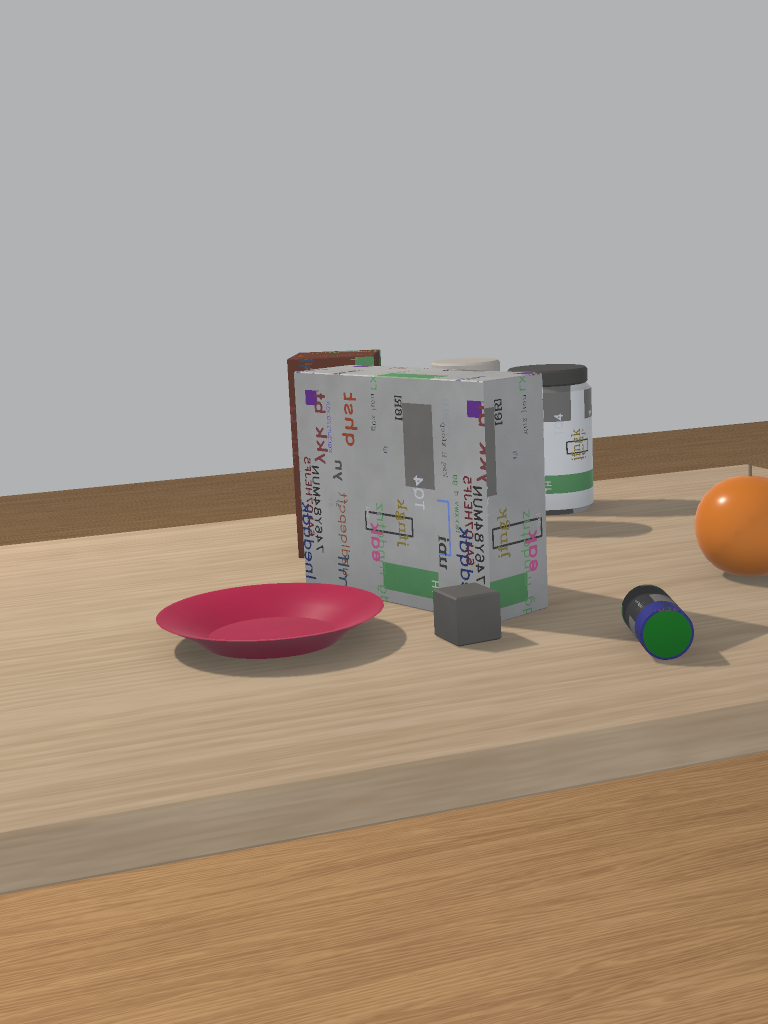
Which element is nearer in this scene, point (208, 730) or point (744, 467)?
point (208, 730)

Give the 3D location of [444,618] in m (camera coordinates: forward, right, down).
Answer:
(0.916, 0.040, 0.070)

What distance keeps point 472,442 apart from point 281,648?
0.189m

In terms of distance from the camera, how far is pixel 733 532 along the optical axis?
101.9 cm

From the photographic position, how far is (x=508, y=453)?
37.23 inches

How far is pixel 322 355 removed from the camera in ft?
3.864

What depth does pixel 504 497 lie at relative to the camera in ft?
3.109

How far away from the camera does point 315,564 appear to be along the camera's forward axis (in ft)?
3.555

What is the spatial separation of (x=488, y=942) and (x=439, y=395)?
103.6cm

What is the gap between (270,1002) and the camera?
1.658 m

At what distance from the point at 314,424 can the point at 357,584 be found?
0.125 m

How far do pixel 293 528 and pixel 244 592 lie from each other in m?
0.319

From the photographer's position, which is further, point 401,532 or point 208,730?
point 401,532

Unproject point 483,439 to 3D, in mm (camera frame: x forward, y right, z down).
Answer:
(930, 66, -48)

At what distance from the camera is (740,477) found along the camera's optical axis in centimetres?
104.6

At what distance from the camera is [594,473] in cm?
527.6

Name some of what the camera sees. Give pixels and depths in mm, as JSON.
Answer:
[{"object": "battery", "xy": [657, 622], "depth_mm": 851}, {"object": "plate", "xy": [270, 618], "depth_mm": 982}]

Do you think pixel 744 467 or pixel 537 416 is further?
pixel 744 467
